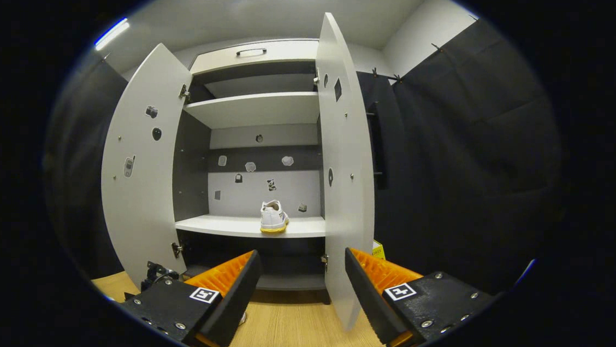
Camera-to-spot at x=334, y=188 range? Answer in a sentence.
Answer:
Relative to the camera, the spot at x=334, y=188 sits at a depth of 349 mm.
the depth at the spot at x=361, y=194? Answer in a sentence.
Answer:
From the lens, the spot at x=361, y=194 is about 201 mm away.
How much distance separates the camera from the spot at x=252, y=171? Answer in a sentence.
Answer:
The spot at x=252, y=171 has a depth from the camera of 783 mm.
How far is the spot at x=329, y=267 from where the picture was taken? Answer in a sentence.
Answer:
Seen from the camera, the spot at x=329, y=267 lies at a depth of 384 mm.
